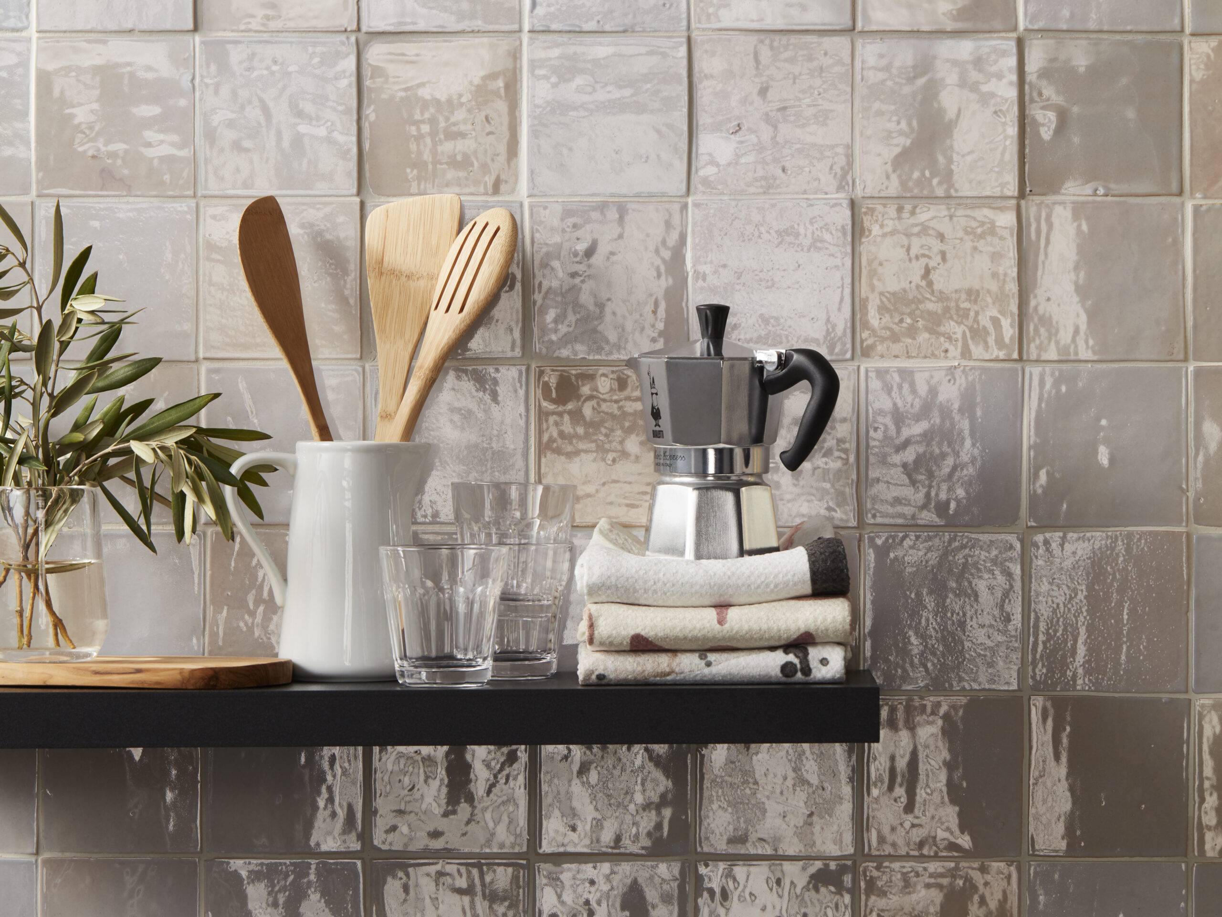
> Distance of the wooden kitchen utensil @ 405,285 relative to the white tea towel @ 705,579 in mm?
302mm
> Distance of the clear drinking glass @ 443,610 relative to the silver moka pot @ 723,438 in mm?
205mm
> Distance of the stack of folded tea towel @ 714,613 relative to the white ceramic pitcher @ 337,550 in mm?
235mm
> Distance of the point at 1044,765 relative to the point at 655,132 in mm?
511mm
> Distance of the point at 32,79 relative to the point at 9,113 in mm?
29mm
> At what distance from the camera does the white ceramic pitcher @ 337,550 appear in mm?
989mm
